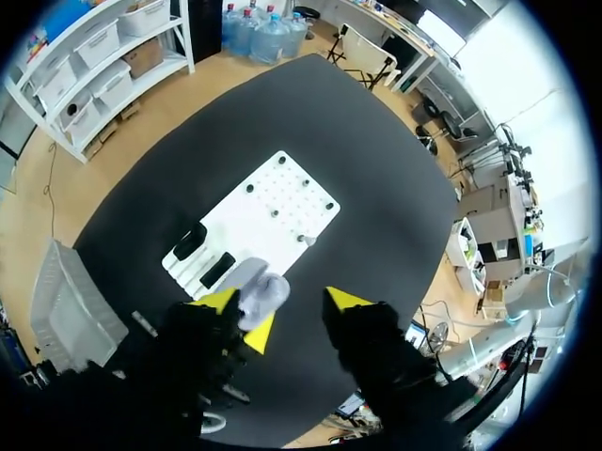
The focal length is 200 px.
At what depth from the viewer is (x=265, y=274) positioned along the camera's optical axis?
0.454 feet

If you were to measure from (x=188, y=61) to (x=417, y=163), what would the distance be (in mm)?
1680

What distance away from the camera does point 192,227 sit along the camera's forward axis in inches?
12.15

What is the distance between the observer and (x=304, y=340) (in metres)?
0.311

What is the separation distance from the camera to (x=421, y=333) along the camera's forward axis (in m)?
0.792

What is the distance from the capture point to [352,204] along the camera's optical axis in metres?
0.380

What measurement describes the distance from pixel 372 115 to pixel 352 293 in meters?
0.450

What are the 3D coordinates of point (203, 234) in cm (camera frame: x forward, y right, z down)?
(28.0, -12.7, 2.3)

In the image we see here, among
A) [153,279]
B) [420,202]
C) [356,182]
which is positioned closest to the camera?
[153,279]

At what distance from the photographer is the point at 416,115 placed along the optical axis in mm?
1584

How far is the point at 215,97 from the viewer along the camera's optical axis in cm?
117.2

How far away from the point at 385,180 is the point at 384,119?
20.1cm

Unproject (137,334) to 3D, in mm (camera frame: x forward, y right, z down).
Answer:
(242, -282, 218)

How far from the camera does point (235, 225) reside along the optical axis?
1.044ft

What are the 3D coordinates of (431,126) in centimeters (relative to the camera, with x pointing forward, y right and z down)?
(172.8, 170.2, -110.7)

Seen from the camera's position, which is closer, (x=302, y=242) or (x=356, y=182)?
(x=302, y=242)

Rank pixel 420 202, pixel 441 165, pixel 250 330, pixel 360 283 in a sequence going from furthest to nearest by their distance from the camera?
pixel 441 165, pixel 420 202, pixel 360 283, pixel 250 330

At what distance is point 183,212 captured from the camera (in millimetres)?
310

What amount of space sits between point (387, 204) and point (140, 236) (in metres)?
0.499

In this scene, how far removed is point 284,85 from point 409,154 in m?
0.377

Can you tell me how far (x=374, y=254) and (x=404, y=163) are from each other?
0.259m

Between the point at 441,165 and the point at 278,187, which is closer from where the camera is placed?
the point at 278,187
